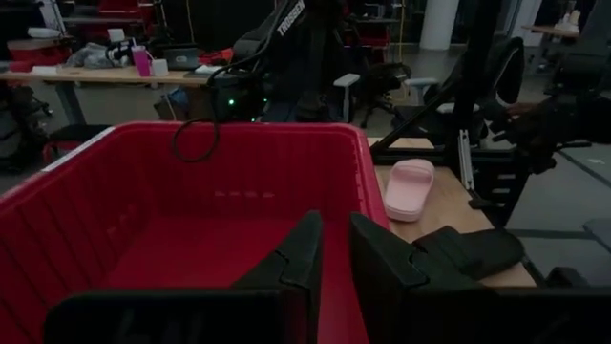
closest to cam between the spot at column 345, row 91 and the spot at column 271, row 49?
The closer one is the spot at column 271, row 49.
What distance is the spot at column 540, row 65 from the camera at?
Maybe 4629 millimetres.
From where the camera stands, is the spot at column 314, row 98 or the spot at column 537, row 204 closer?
The spot at column 314, row 98 is closest.
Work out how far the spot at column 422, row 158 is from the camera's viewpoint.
Its depth is about 861 millimetres.
